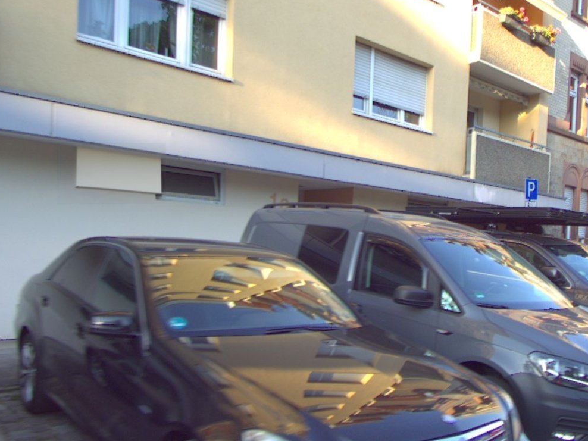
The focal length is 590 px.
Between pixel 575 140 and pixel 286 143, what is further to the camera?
pixel 575 140

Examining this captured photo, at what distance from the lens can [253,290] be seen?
470 centimetres

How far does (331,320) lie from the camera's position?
13.1 ft

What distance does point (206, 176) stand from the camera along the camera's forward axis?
9662 millimetres

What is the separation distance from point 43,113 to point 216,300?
4.07 meters

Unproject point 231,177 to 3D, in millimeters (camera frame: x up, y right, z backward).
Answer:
(660, -1025, -9796)

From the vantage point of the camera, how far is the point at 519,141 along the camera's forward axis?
14563 mm

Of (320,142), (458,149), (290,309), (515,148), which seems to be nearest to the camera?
(290,309)

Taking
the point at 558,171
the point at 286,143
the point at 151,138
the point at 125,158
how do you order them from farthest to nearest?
the point at 558,171 > the point at 286,143 > the point at 125,158 > the point at 151,138

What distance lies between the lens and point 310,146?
1073cm

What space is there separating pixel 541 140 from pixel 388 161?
6917 millimetres

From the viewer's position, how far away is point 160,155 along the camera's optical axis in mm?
8806

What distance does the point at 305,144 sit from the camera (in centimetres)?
976

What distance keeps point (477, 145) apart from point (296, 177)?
16.5ft

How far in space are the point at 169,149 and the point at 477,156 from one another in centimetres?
782

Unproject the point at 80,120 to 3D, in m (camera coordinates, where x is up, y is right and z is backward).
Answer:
(1.18, -2.65, -7.52)

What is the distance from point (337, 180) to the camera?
1094cm

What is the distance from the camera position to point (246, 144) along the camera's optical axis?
29.8ft

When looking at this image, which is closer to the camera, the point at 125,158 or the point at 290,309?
the point at 290,309

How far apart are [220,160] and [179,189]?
3.20 feet

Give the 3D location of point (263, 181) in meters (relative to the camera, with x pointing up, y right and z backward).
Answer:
(0.63, -0.52, -10.23)

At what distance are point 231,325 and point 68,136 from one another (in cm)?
493

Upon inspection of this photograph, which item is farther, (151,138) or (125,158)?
(125,158)
